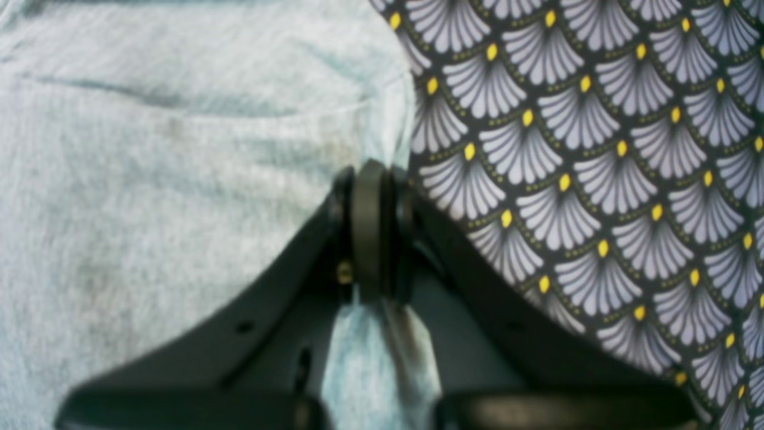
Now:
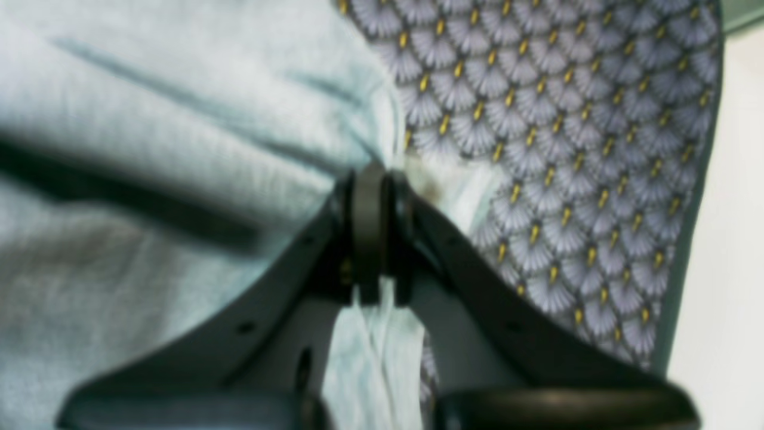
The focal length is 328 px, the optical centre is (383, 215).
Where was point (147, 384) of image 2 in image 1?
on the gripper
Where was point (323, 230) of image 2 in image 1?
on the gripper
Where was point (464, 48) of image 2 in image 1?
[458, 214]
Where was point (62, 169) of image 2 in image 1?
out of view
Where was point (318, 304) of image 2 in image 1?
on the gripper
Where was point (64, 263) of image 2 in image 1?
out of view
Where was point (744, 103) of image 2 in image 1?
out of view
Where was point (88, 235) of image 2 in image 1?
out of view
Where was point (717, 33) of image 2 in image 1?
out of view
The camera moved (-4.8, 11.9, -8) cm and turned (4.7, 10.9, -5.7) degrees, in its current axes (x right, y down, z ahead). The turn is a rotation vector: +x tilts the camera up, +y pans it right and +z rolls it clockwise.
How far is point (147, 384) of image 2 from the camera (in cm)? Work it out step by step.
Same point in image 1: it moves with the camera, so can't triangulate
Depth by eye ~ 4.4 cm
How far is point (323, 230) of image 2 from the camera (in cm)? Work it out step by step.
Same point in image 1: it moves with the camera, so can't triangulate
Depth by eye ~ 8.8 cm
